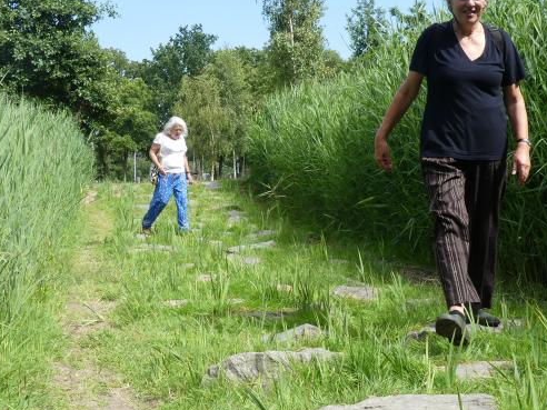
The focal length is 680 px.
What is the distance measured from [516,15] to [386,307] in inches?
99.2

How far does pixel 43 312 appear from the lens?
13.2ft

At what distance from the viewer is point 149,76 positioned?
74.9m

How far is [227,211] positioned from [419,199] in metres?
5.35

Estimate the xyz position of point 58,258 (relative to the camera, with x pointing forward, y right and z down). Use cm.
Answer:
(573, -178, 44)

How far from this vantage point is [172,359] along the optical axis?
3303mm

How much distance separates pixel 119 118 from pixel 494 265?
1062 inches

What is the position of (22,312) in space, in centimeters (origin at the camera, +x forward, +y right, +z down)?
(356, -128, 55)

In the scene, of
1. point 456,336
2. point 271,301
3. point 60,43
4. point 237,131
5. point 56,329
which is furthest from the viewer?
point 237,131

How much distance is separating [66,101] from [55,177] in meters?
21.9

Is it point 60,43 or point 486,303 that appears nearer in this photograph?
point 486,303

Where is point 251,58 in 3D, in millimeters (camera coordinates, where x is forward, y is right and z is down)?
(72702, -2301, -15638)

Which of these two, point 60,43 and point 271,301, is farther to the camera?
point 60,43

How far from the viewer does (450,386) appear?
251cm

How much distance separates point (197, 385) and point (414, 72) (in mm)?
2070

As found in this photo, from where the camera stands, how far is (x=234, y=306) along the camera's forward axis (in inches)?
176

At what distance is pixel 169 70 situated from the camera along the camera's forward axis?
7361 centimetres

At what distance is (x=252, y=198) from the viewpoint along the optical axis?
12.9 m

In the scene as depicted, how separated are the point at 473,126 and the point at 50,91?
25.7 meters

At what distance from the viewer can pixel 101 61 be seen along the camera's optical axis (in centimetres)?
2670

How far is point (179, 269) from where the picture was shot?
5472 millimetres

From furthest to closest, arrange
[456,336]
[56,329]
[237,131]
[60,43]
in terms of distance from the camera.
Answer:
[237,131] > [60,43] > [56,329] > [456,336]

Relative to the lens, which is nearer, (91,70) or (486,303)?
(486,303)
